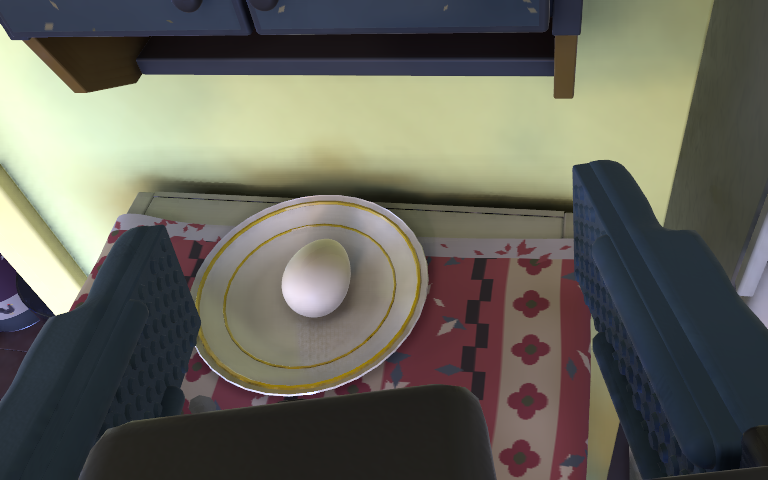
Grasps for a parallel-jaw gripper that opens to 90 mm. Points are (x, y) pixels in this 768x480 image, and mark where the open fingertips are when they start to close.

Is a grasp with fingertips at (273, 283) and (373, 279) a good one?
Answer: Yes

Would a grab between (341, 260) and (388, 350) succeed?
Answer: No

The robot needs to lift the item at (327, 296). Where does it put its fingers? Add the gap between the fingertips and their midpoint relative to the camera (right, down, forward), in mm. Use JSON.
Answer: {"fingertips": [[270, 307], [370, 271]], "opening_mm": 69, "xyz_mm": [-41, 32, 466]}

